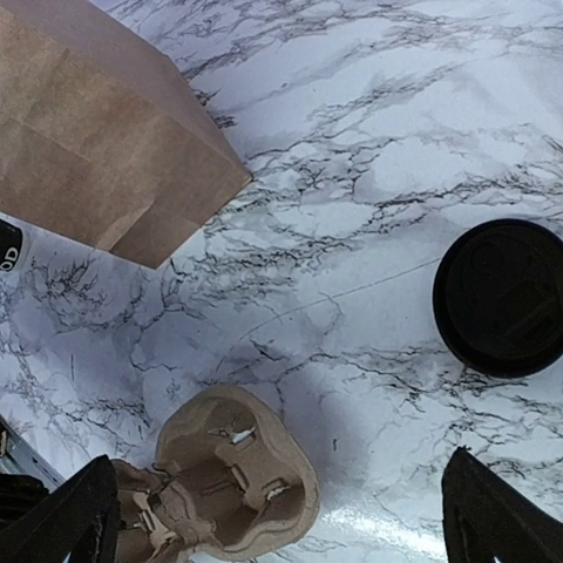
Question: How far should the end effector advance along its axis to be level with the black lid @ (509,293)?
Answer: about 10 cm

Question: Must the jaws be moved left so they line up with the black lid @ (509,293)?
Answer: nope

